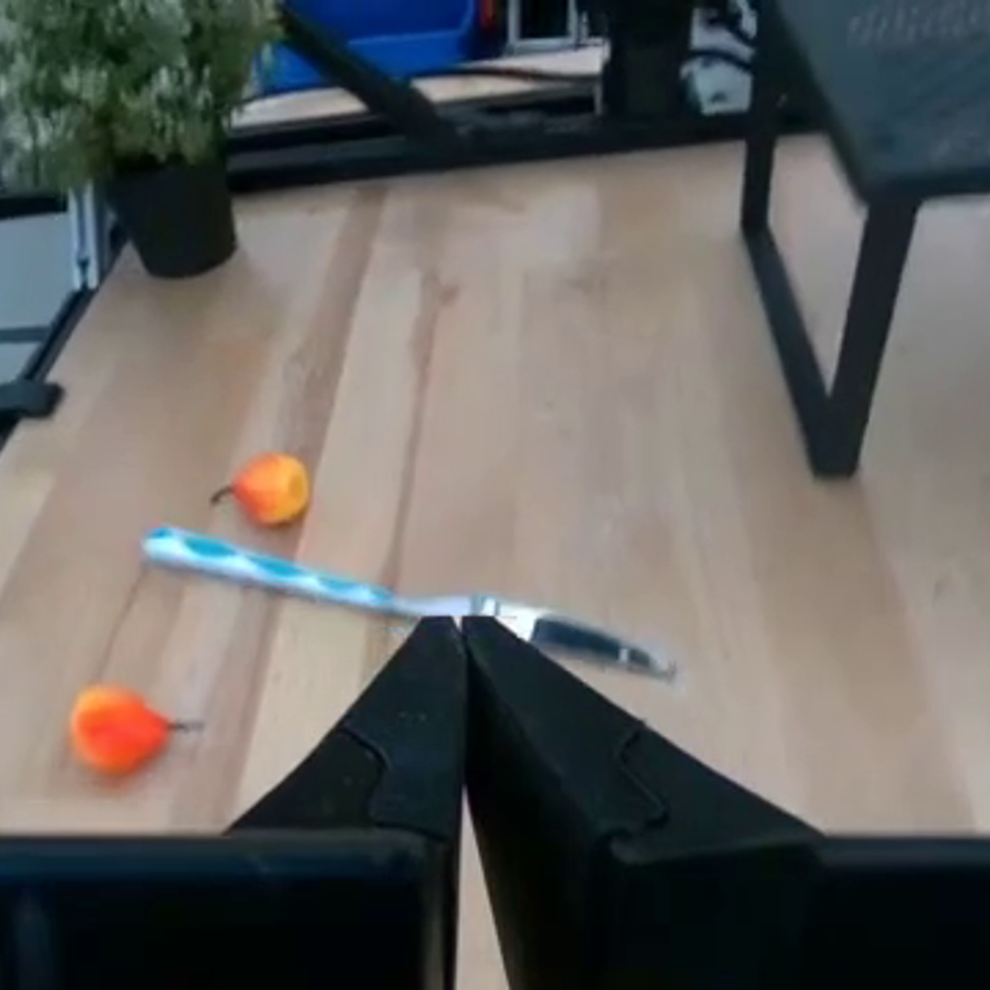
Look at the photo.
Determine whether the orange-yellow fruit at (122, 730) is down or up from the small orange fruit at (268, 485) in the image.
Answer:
down
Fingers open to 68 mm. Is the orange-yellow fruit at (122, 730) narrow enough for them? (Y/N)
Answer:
Y.
